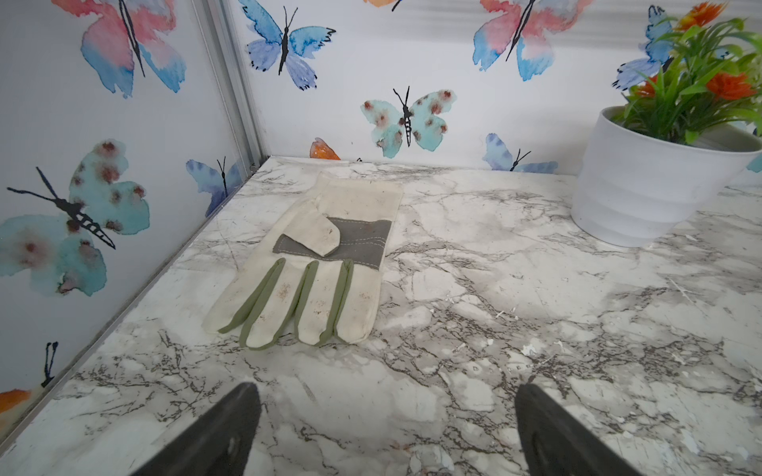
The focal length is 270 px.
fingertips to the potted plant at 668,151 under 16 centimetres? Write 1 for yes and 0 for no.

0

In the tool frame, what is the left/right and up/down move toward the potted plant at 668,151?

right: 23.9 centimetres, up: 5.1 centimetres

